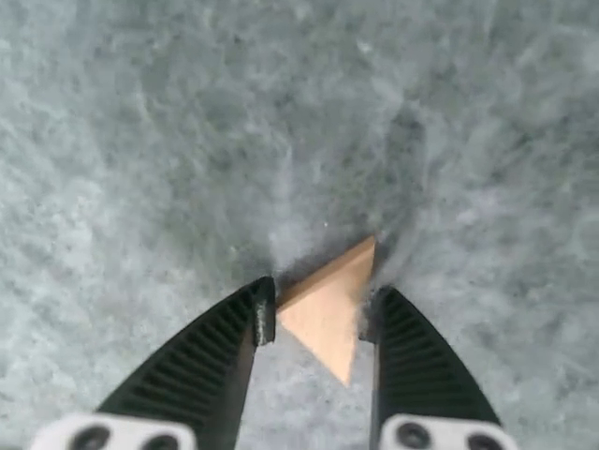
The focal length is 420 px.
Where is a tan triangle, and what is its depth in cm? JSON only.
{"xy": [319, 308], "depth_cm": 11.4}
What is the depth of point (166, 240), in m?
0.12
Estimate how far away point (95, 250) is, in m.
0.13
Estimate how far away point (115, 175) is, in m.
0.12
